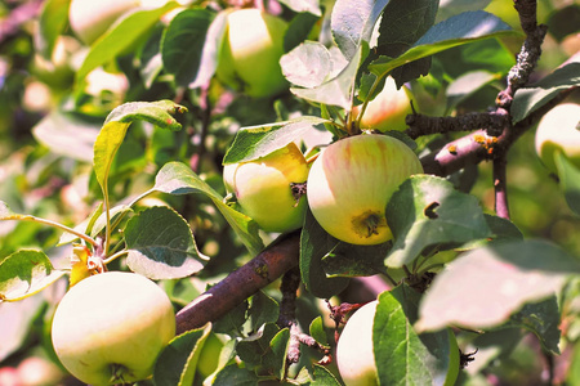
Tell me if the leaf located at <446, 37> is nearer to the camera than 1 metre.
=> Yes.
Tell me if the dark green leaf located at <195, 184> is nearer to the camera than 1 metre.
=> Yes.
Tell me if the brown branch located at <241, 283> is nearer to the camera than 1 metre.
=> Yes.
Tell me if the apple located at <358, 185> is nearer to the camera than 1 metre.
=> Yes.
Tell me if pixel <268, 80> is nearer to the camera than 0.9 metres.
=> Yes.
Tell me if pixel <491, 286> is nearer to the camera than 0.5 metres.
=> Yes.
